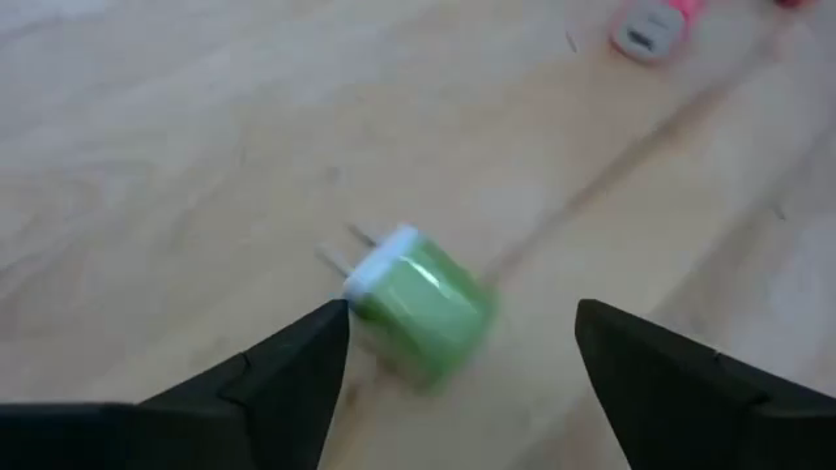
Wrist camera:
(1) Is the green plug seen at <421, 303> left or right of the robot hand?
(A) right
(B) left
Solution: B
